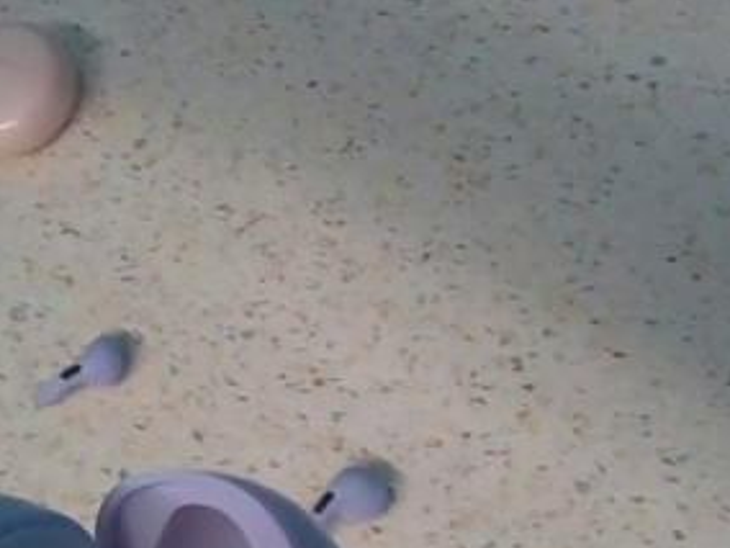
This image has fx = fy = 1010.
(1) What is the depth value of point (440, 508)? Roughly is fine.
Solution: Around 28 centimeters
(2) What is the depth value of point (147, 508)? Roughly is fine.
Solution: Around 8 centimeters
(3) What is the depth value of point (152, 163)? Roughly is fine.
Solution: Around 35 centimeters
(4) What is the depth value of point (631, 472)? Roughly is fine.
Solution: Around 27 centimeters
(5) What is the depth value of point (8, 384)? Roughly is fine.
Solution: Around 33 centimeters
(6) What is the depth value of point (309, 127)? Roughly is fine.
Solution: Around 34 centimeters
